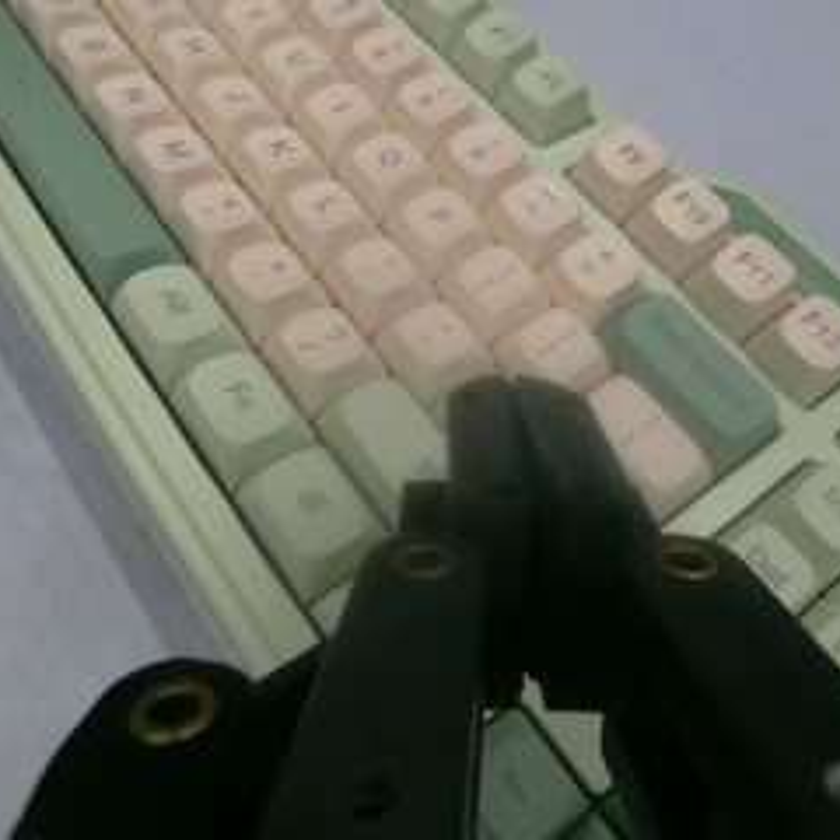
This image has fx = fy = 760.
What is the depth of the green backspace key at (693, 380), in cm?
14.5
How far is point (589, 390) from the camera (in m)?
0.15
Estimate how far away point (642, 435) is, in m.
0.14
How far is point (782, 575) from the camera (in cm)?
12.9
